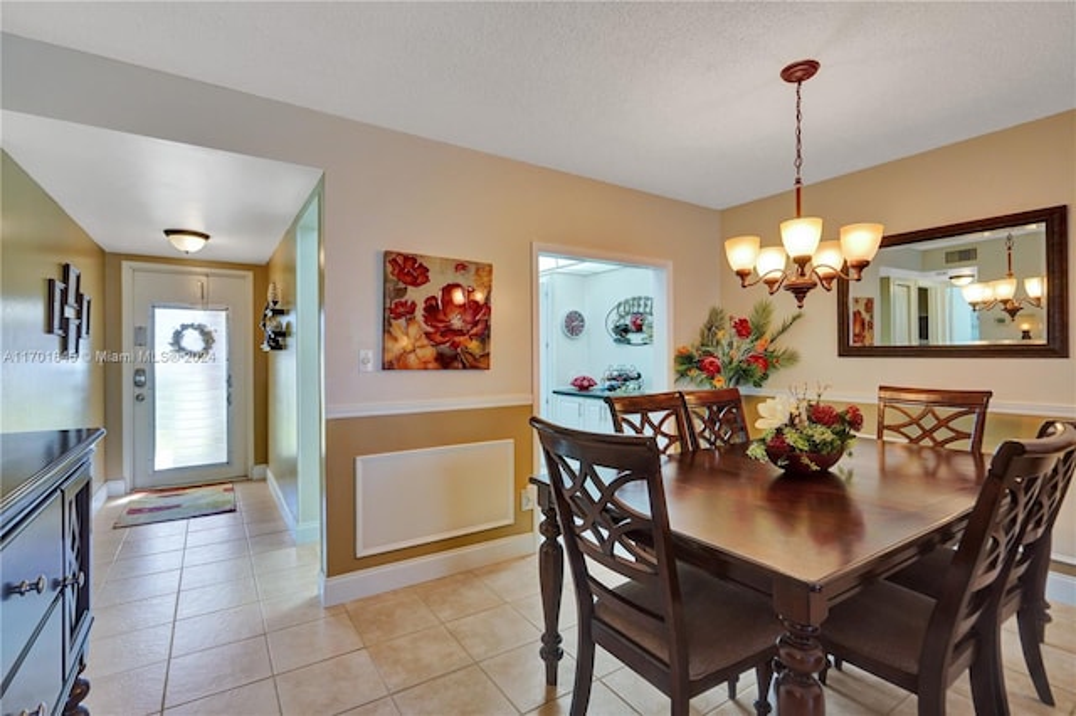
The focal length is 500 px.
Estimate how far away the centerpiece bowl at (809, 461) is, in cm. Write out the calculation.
Endpoints: (766, 454), (841, 457)
True span ≈ 28.3 cm
Span in pixels = √((841 − 766)² + (457 − 454)²) = 75 px
Depth = focal length × true span / span in pixels = 500 × 28.3 / 75 = 188.7 cm
